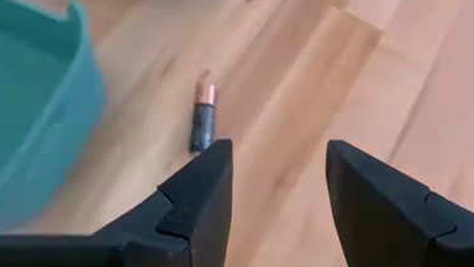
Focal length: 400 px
From the wrist camera, does the single battery near column 204, row 111 show up left or right of the gripper? Answer: left
How far in front of the end effector tip, along its axis, is the single battery near column 204, row 111? Answer: 151 millimetres
